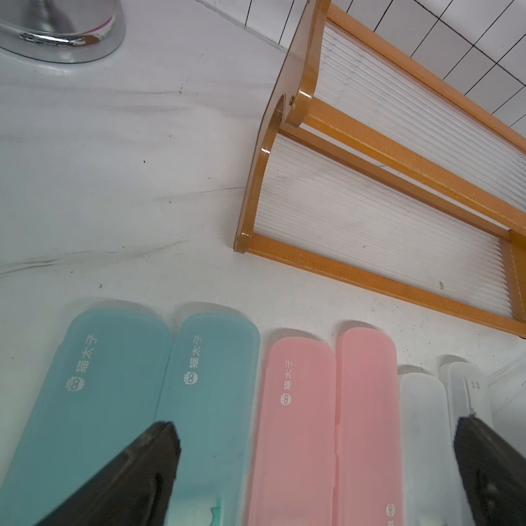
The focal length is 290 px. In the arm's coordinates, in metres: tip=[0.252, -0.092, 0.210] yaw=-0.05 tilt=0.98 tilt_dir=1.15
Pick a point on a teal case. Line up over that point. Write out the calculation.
Teal case: pixel (210, 377)
Going straight down, the gripper lands at: (201, 413)
Offset right in the picture ≈ 0.004 m
Offset up in the picture ≈ 0.026 m
Picture right, in the arm's axes = (cos(yaw), sin(yaw)) = (cos(-0.05), sin(-0.05)) = (0.999, -0.050)
Picture up, in the arm's axes = (-sin(yaw), cos(yaw)) = (0.050, 0.999)
Move = offset right * picture right + offset up * picture up = 0.004 * (0.999, -0.050) + 0.026 * (0.050, 0.999) = (0.005, 0.026) m
New position = tip + move = (0.252, -0.092) + (0.005, 0.026) = (0.257, -0.066) m
Length of the move = sqrt(0.005^2 + 0.026^2) = 0.026 m
Lined up to begin with (within 0.02 m)? 0.026 >= 0.02, so no
